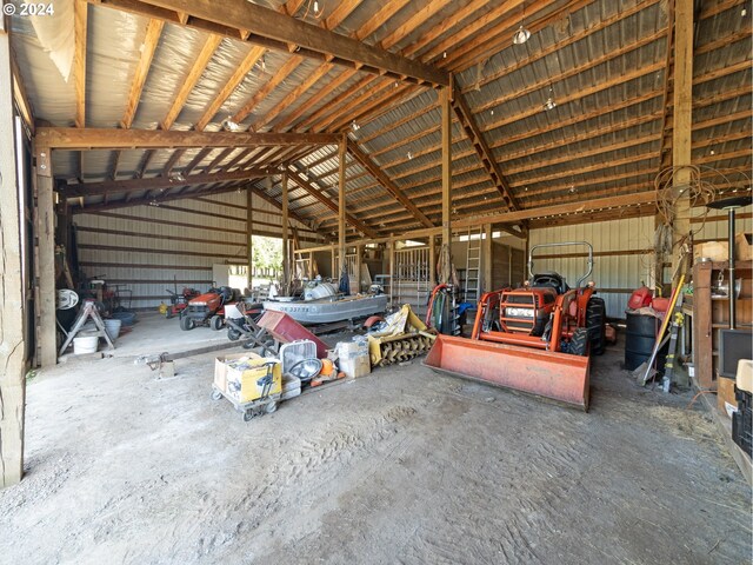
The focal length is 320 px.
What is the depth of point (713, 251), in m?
3.159
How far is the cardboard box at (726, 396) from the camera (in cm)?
258.8
